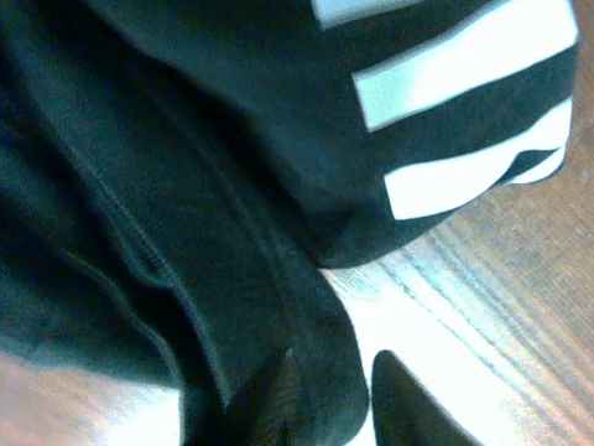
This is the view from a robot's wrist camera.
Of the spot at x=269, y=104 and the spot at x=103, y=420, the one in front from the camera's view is the spot at x=269, y=104.
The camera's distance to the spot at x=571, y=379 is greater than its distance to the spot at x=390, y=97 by 4 inches.
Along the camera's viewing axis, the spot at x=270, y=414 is 3 inches out.
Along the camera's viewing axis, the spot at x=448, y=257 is 6 inches out.
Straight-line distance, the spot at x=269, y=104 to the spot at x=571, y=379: 7 inches.
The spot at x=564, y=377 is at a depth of 7 inches.
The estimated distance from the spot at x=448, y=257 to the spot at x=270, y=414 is 4 inches.
